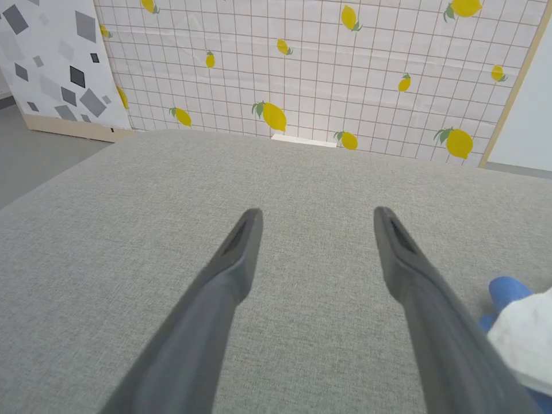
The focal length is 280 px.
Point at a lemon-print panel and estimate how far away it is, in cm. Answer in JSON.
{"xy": [307, 75], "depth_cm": 82.7}
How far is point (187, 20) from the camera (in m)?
0.805
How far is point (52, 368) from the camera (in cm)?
15.6
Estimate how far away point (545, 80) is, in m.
0.835
